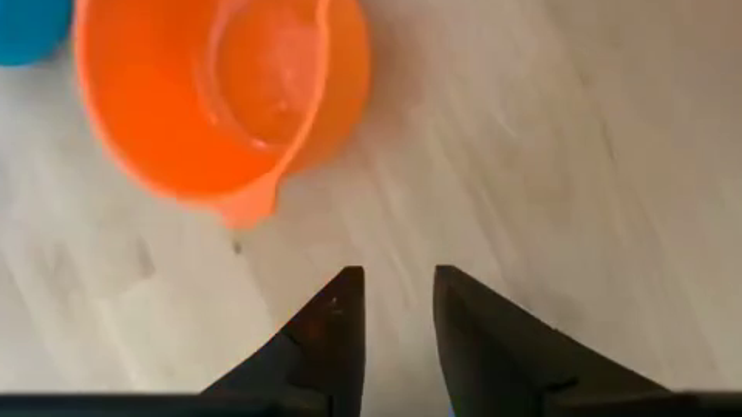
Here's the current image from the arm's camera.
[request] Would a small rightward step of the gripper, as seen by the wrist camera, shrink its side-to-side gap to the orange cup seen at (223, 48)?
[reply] no
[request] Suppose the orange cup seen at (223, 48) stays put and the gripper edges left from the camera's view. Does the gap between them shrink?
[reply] yes
